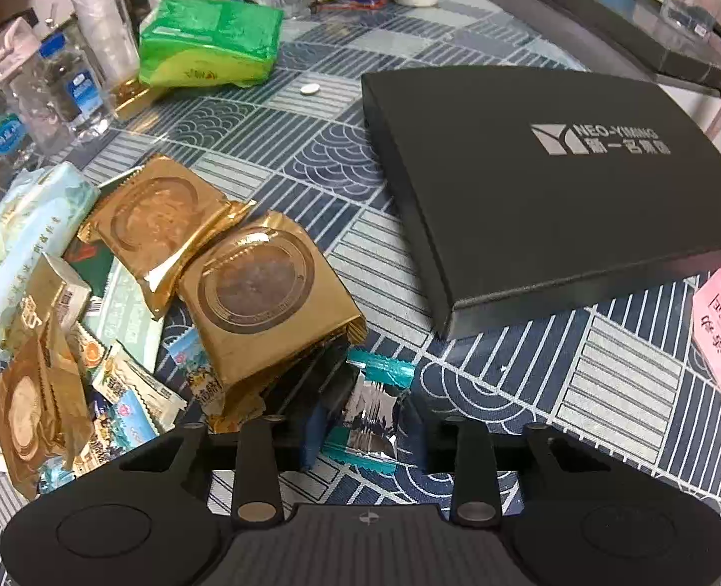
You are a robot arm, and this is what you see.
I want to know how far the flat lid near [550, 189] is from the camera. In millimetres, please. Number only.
178
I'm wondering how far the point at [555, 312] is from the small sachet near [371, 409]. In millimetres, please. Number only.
109
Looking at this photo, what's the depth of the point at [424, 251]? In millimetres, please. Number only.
174
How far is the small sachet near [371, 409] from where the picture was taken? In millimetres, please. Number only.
156
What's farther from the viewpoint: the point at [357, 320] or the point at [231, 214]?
point at [231, 214]
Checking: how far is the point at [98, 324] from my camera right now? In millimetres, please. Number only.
189
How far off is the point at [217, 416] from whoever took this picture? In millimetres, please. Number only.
163
